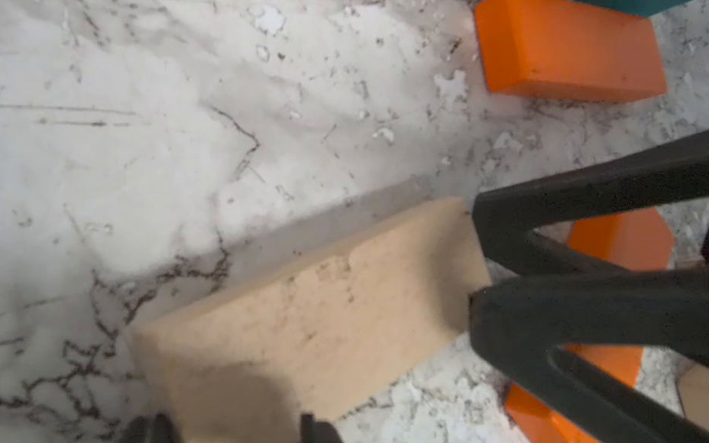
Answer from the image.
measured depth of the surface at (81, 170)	3.7in
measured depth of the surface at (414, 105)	6.2in
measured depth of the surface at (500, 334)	4.9in
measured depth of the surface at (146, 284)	4.0in
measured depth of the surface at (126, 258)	3.9in
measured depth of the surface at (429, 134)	6.4in
